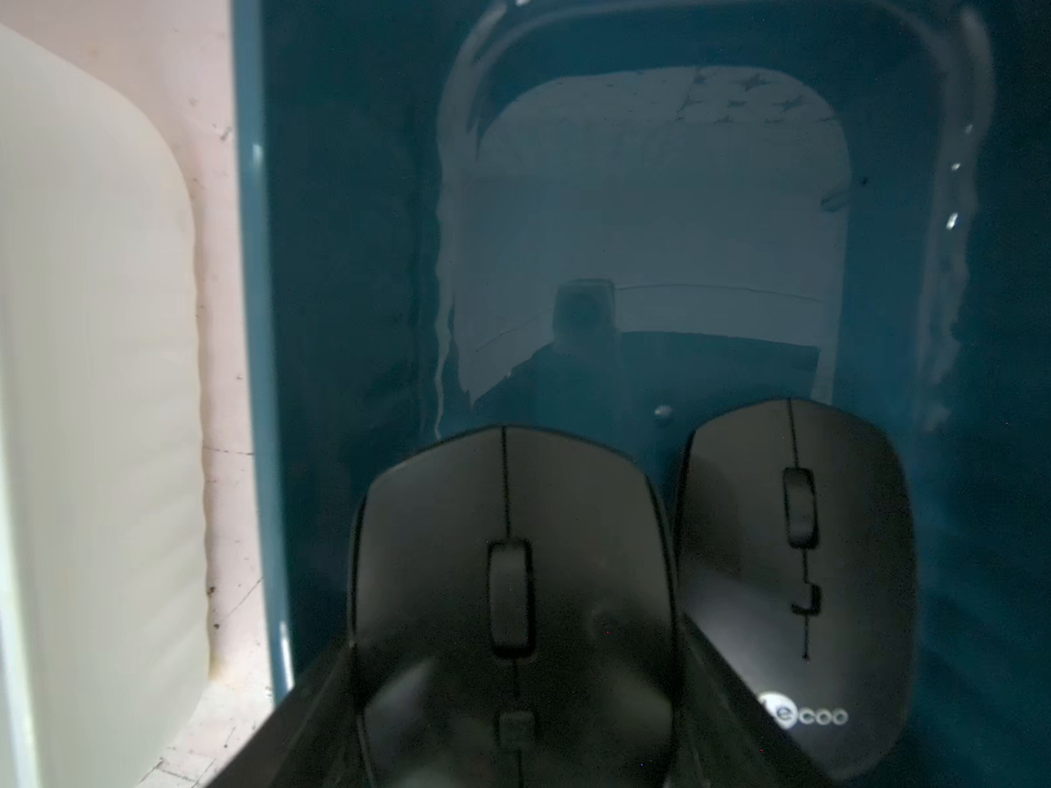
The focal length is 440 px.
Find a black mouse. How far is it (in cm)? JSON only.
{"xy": [515, 682], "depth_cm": 6.9}
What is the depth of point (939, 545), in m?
0.111
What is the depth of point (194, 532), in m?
0.156
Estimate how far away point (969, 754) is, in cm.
10.1
